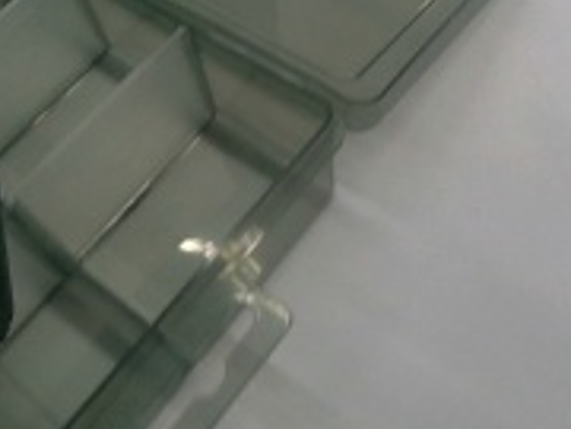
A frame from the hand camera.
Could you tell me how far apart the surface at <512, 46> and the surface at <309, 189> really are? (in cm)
They're about 8.5 centimetres apart.
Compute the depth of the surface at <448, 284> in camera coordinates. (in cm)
Maybe 18.2 centimetres.
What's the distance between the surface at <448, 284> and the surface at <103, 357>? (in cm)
About 9.2 centimetres.
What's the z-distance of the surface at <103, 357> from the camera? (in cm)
Somewhere near 18.3 centimetres.
